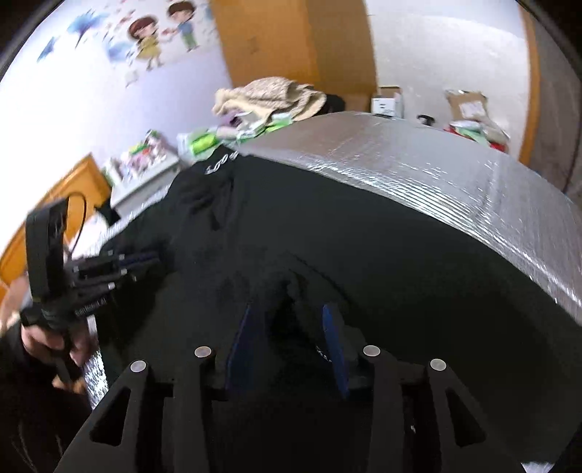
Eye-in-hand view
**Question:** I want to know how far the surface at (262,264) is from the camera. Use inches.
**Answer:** around 7.1 in

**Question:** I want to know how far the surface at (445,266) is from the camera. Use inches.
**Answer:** around 5.8 in

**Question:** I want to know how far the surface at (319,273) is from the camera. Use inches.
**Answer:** around 6.5 in

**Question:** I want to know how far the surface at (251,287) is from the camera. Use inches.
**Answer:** around 6.5 in

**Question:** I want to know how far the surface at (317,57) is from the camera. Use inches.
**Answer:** around 28.8 in

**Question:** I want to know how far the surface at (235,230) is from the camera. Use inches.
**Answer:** around 8.5 in

